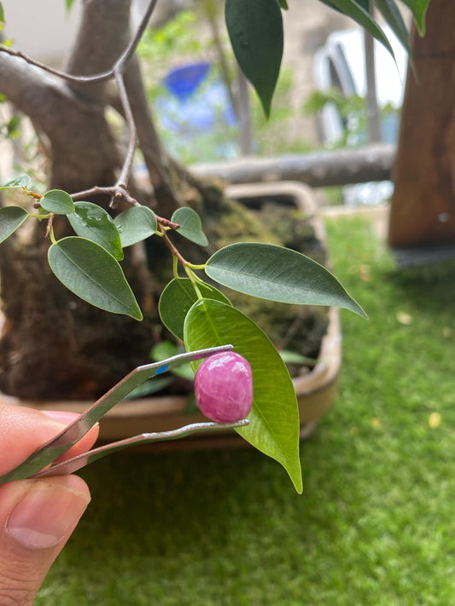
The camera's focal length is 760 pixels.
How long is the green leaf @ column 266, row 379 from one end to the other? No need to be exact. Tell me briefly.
40 mm end to end.
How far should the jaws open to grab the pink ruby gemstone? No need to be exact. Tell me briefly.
It's about 10 mm across.
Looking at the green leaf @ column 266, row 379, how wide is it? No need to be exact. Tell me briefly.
I'd put it at 15 mm.
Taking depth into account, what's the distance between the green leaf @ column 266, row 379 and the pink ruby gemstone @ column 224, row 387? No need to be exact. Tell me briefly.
About 14 mm.
